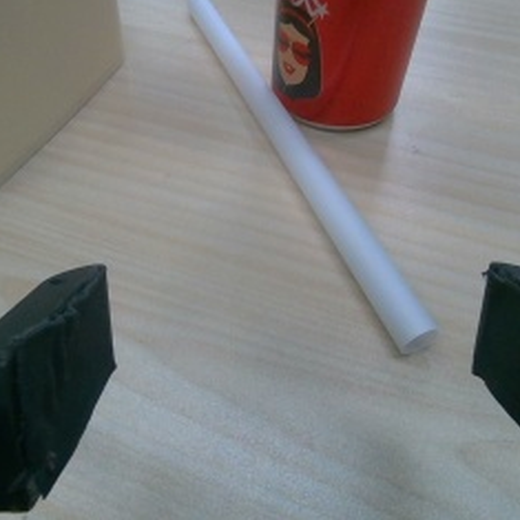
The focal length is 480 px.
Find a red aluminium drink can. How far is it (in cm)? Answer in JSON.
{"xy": [346, 27], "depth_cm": 17.1}
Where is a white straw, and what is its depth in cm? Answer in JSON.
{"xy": [408, 321], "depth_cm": 14.4}
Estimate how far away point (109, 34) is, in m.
0.22
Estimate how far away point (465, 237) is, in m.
0.17
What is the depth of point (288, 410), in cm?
13.4
